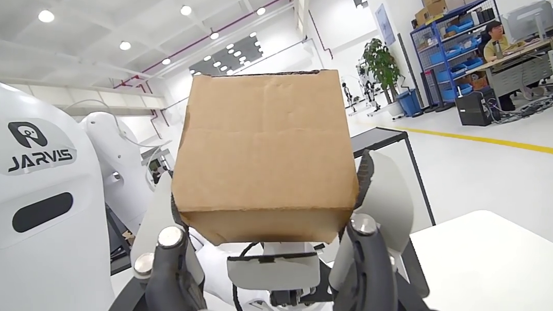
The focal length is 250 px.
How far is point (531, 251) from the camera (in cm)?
48.8
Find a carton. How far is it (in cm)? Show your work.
Location: (264, 155)
Edges: (175, 164), (353, 154)
Apparent size = sqrt((353 - 175)^2 + (164 - 154)^2) = 178 px
Physical size ≈ 7.3 cm
Distance = focal length * physical size / apparent size = 250 * 7.3 / 178 = 10.3 cm
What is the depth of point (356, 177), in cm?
9.9
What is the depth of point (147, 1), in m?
4.379
